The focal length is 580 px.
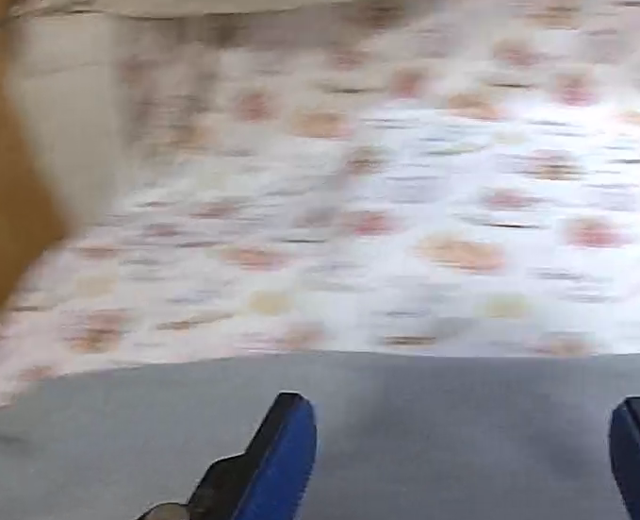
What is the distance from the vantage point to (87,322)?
0.334 metres

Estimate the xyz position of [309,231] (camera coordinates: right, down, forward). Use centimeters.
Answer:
(-0.6, -1.7, 35.2)

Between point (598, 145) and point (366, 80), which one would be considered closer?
point (598, 145)

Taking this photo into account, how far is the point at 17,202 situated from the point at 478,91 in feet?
2.546

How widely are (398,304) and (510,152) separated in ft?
0.509

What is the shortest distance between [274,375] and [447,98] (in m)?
0.274

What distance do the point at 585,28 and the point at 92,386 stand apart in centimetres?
40.1

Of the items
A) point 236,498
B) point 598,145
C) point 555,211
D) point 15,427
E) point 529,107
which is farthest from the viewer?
point 529,107

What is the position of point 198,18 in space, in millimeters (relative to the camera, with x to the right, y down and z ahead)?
(-102, -184, 421)

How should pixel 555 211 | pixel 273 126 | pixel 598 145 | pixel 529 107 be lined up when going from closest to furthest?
pixel 555 211 → pixel 598 145 → pixel 529 107 → pixel 273 126

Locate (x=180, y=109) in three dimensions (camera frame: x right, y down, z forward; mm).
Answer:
(-122, -124, 471)

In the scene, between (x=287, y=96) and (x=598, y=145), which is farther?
(x=287, y=96)

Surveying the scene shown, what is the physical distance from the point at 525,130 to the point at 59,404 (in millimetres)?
349

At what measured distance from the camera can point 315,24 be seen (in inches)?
16.46

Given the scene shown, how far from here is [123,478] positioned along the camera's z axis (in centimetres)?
23.4

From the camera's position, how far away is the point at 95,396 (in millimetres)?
278

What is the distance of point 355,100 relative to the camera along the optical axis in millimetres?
448

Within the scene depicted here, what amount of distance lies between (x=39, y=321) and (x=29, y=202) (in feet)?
2.025

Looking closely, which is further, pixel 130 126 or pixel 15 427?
pixel 130 126

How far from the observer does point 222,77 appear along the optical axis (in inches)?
17.93

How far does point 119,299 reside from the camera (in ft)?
1.125

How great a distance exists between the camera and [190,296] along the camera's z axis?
0.330m

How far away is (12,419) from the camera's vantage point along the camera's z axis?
28.3 cm
